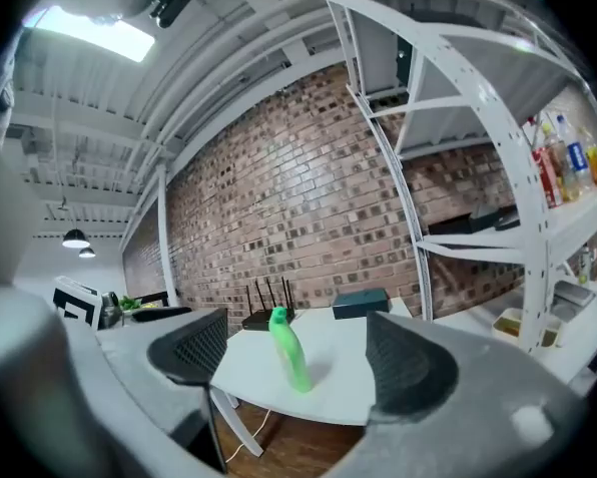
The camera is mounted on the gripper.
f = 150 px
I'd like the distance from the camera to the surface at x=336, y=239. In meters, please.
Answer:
The z-distance from the camera to the surface at x=336, y=239 is 0.772 m.
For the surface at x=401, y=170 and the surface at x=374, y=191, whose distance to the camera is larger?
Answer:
Depth comparison of the surface at x=401, y=170 and the surface at x=374, y=191: the farther is the surface at x=374, y=191.
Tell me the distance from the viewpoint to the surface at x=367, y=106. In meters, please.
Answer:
Seen from the camera, the surface at x=367, y=106 lies at a depth of 0.621 m.
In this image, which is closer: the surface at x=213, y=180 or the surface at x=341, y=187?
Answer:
Of the surface at x=213, y=180 and the surface at x=341, y=187, the one in front from the camera's view is the surface at x=341, y=187.
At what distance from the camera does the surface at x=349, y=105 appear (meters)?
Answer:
The picture puts the surface at x=349, y=105 at a depth of 0.712 m.
